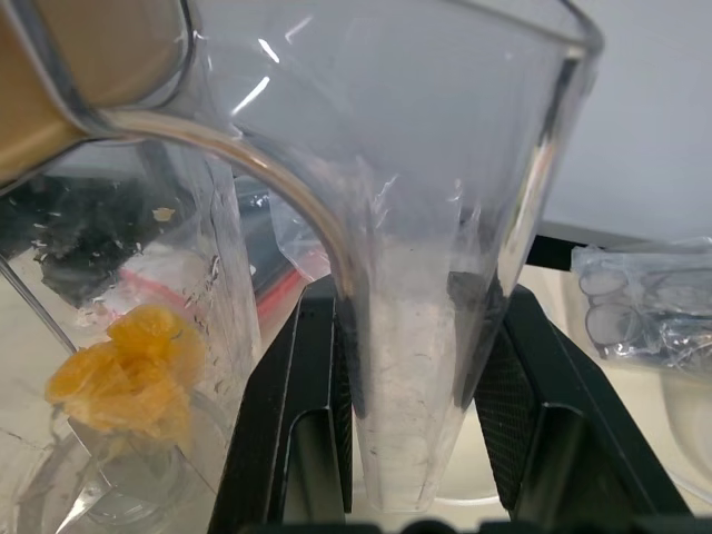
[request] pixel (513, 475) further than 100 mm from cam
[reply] no
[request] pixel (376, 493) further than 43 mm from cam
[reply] yes
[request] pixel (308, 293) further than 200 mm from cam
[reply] no
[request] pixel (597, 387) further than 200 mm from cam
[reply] no
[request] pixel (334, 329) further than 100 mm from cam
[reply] no
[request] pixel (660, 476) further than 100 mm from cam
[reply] no
